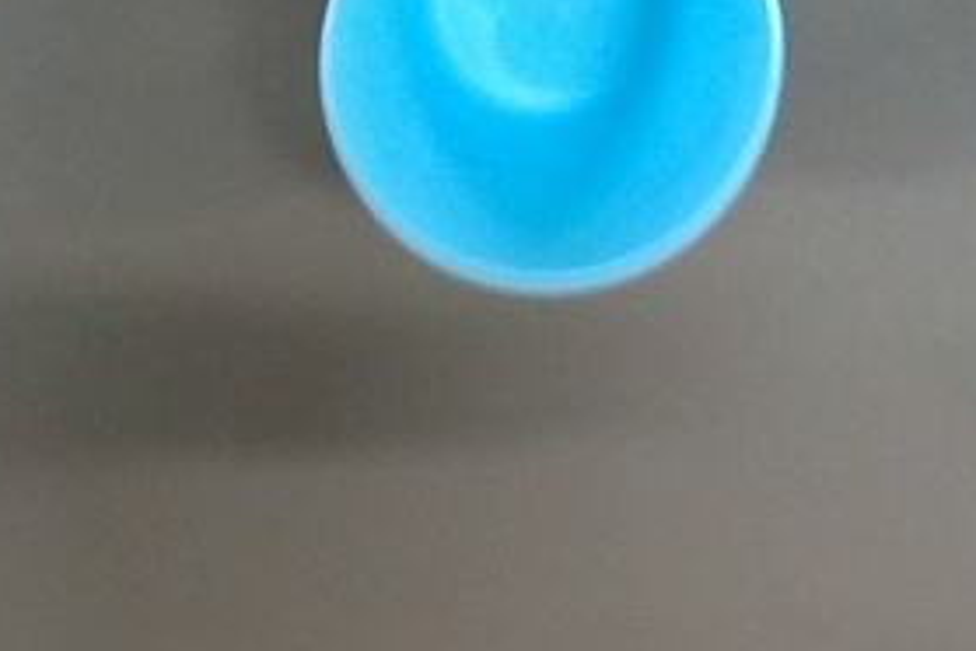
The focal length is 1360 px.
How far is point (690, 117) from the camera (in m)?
0.265
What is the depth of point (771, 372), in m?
0.330
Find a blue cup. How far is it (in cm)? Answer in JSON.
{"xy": [554, 15], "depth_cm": 29.2}
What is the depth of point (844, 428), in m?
0.336
